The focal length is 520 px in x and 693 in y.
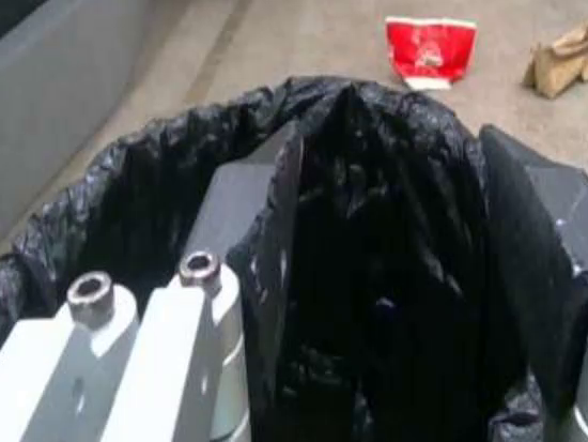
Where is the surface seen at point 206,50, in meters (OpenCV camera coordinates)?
(-0.187, -0.279, 1.138)

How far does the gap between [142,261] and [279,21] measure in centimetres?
96.5

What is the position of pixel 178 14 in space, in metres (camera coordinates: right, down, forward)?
(-0.288, -0.389, 1.311)

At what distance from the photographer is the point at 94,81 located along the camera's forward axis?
2.963 feet

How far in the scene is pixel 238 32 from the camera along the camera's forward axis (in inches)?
47.13

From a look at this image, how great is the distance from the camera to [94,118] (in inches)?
35.98

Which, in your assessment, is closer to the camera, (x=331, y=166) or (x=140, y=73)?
(x=331, y=166)

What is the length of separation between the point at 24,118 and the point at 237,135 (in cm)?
53.1

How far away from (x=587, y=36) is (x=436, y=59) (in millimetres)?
278

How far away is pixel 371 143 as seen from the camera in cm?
32.0

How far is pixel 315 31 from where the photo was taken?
1.15m

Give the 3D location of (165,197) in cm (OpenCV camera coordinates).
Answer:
(-7.7, -1.2, 32.7)

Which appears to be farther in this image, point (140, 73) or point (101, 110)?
point (140, 73)

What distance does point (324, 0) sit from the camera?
1.28 meters

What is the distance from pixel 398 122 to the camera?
1.007 feet

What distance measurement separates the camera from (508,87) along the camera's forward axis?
0.89 meters

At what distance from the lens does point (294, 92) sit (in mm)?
331

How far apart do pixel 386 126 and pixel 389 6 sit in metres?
0.97

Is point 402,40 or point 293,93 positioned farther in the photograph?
point 402,40

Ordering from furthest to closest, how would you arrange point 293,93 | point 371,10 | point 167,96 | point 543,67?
point 371,10 → point 167,96 → point 543,67 → point 293,93

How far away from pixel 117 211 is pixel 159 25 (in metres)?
1.05

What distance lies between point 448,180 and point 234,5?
1125 mm

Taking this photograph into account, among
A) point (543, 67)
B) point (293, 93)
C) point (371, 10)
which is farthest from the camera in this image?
point (371, 10)
